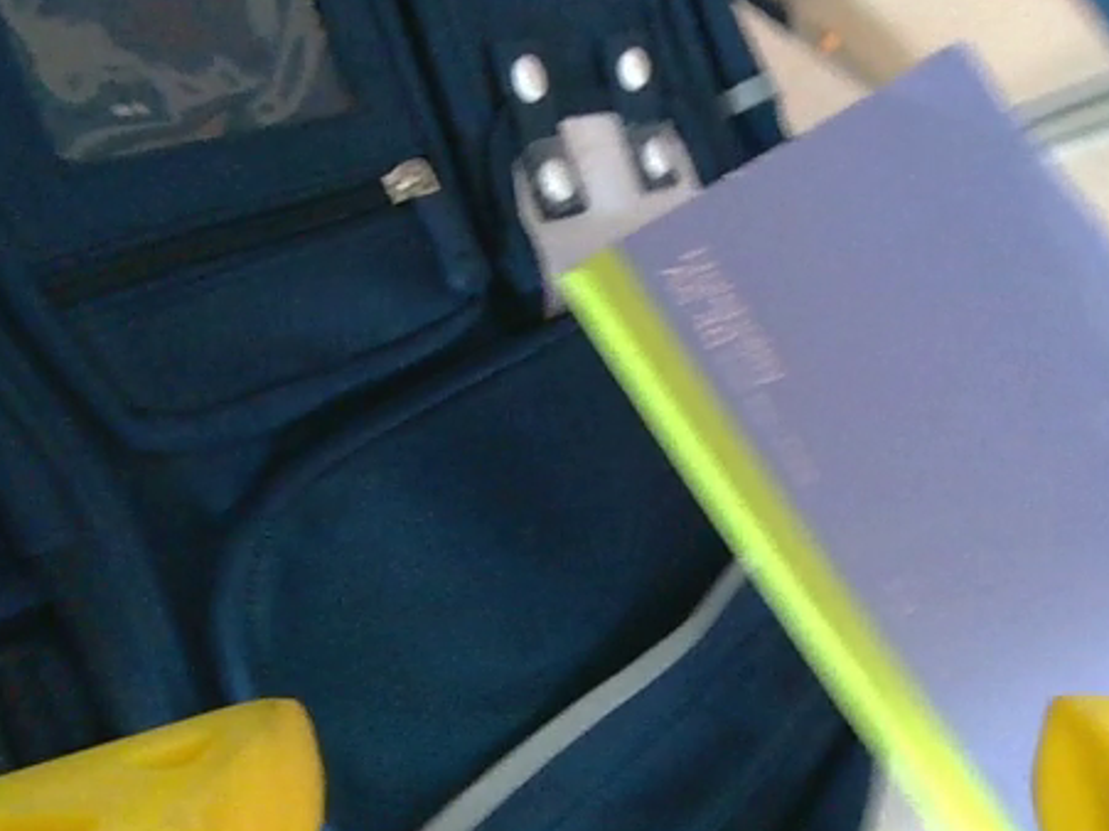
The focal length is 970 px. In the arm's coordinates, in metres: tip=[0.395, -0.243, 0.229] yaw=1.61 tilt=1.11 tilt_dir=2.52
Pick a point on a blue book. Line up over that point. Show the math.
Blue book: at (994, 488)
Going straight down, the gripper lands at: (24, 738)
Gap right in the picture ~ 0.114 m
Gap up in the picture ~ 0.048 m
Picture right, in the arm's axes = (cos(yaw), sin(yaw)) = (cos(1.61), sin(1.61)) = (-0.039, 0.999)
Picture up, in the arm's axes = (-sin(yaw), cos(yaw)) = (-0.999, -0.039)
Move = gap right * picture right + gap up * picture up = 0.114 * (-0.039, 0.999) + 0.048 * (-0.999, -0.039) = (-0.052, 0.112) m
New position = tip + move = (0.395, -0.243) + (-0.052, 0.112) = (0.343, -0.131) m
Length of the move = sqrt((-0.052)**2 + 0.112**2) = 0.123 m
Lined up before the move (within 0.02 m)? 0.123 >= 0.02, so no
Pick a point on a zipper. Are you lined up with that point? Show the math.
Zipper: at (404, 183)
Going straight down, the gripper lands at: (24, 738)
Gap right in the picture ~ 0.056 m
Gap up in the picture ~ 0.143 m
Picture right, in the arm's axes = (cos(yaw), sin(yaw)) = (cos(1.61), sin(1.61)) = (-0.039, 0.999)
Picture up, in the arm's axes = (-sin(yaw), cos(yaw)) = (-0.999, -0.039)
Move = gap right * picture right + gap up * picture up = 0.056 * (-0.039, 0.999) + 0.143 * (-0.999, -0.039) = (-0.145, 0.050) m
New position = tip + move = (0.395, -0.243) + (-0.145, 0.050) = (0.250, -0.193) m
Length of the move = sqrt((-0.145)**2 + 0.050**2) = 0.153 m
Lined up (within 0.02 m)? 0.153 >= 0.02, so no
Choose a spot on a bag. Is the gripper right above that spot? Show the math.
Bag: at (261, 94)
Going straight down, the gripper lands at: (24, 738)
Gap right in the picture ~ 0.014 m
Gap up in the picture ~ 0.151 m
Picture right, in the arm's axes = (cos(yaw), sin(yaw)) = (cos(1.61), sin(1.61)) = (-0.039, 0.999)
Picture up, in the arm's axes = (-sin(yaw), cos(yaw)) = (-0.999, -0.039)
Move = gap right * picture right + gap up * picture up = 0.014 * (-0.039, 0.999) + 0.151 * (-0.999, -0.039) = (-0.151, 0.008) m
New position = tip + move = (0.395, -0.243) + (-0.151, 0.008) = (0.244, -0.235) m
Length of the move = sqrt((-0.151)**2 + 0.008**2) = 0.151 m
Lined up (within 0.02 m)? 0.151 >= 0.02, so no
